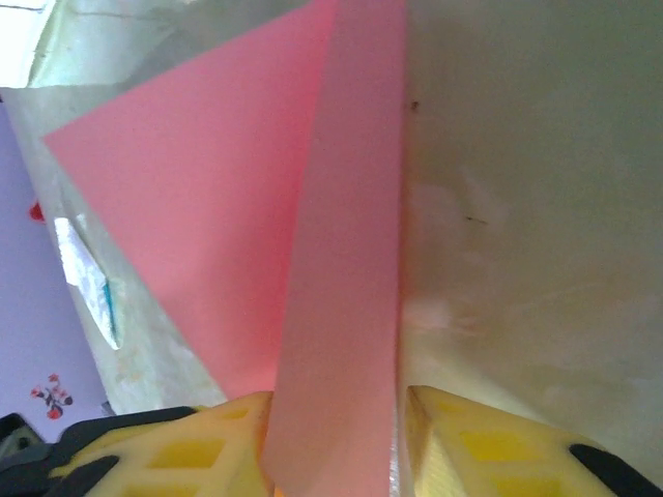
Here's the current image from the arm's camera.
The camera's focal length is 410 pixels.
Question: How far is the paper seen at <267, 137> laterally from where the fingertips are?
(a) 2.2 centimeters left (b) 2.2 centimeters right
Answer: (a)

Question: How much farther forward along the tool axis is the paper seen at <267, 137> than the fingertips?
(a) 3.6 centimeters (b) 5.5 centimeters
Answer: (b)

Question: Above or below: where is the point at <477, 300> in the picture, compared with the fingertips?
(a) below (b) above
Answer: (b)

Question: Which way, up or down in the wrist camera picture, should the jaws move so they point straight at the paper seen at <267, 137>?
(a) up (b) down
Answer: (a)

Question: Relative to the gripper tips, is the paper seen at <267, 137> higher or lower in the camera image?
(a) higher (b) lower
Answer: (a)

